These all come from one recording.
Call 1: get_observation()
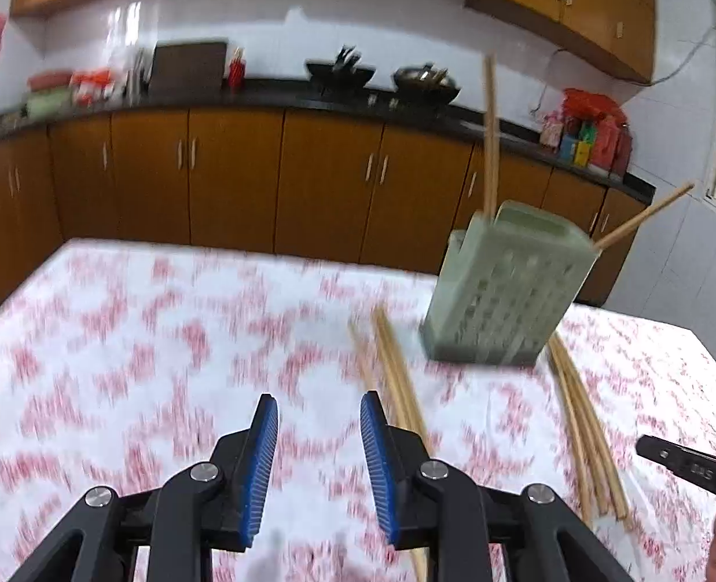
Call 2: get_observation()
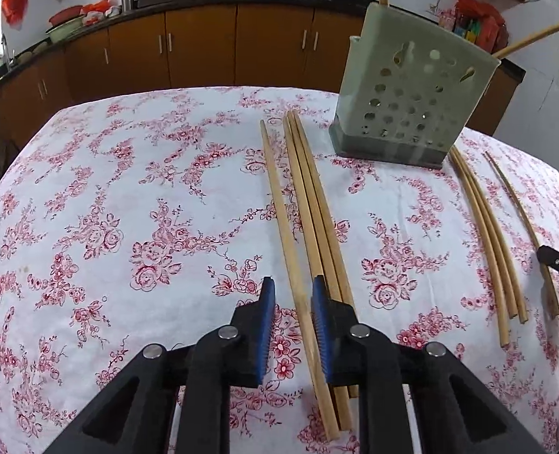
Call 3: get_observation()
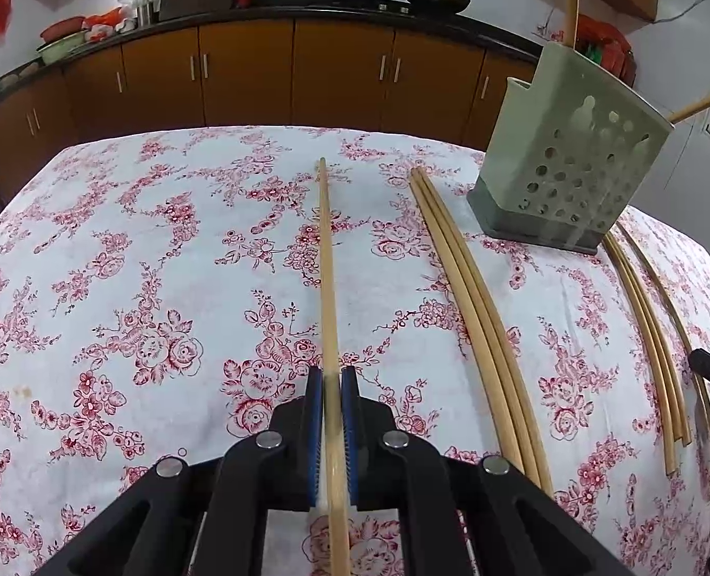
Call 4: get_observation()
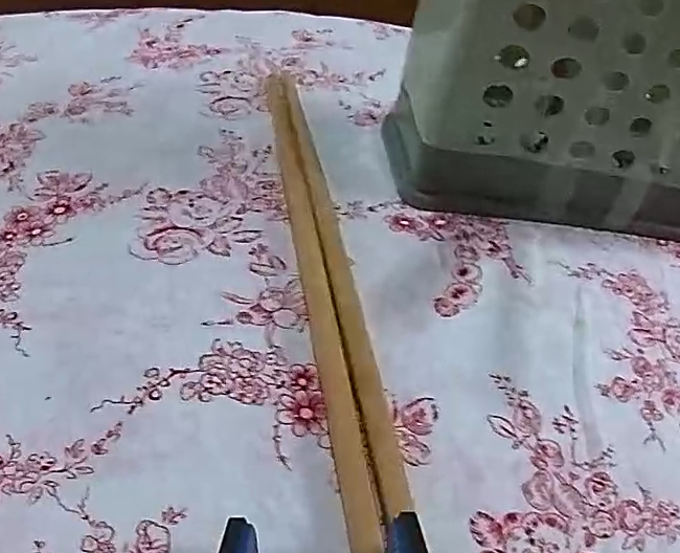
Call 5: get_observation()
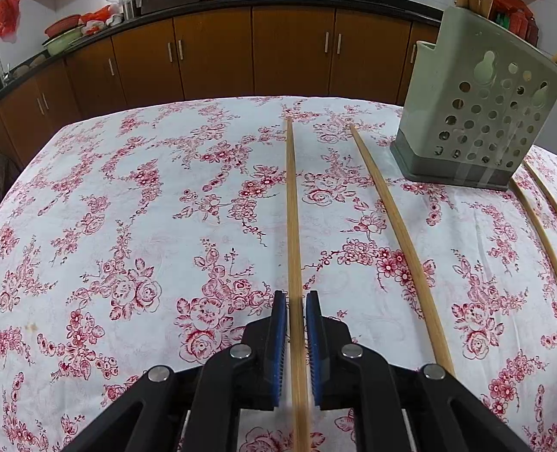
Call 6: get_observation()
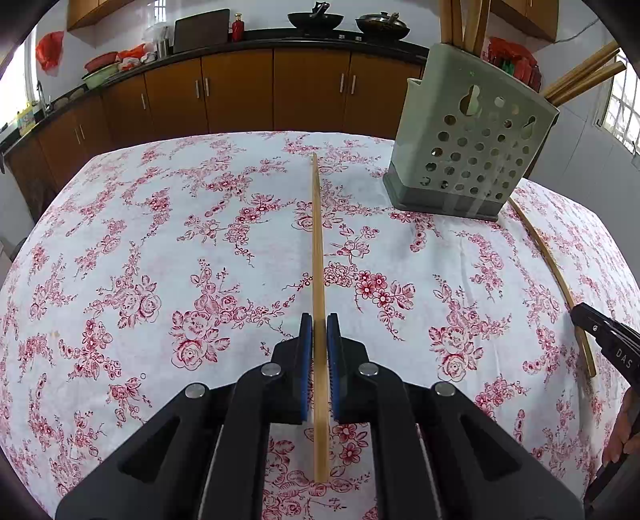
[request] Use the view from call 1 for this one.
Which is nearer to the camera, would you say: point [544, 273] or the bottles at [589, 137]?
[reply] point [544, 273]
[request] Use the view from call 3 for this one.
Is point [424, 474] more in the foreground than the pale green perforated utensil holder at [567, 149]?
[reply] Yes
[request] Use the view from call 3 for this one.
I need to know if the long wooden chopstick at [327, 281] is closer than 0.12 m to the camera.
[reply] No
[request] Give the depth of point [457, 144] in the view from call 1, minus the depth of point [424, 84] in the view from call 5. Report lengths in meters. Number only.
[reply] 1.16
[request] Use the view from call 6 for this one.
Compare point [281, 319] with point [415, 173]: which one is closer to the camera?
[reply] point [281, 319]
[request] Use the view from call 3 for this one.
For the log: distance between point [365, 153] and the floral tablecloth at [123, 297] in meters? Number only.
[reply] 0.22
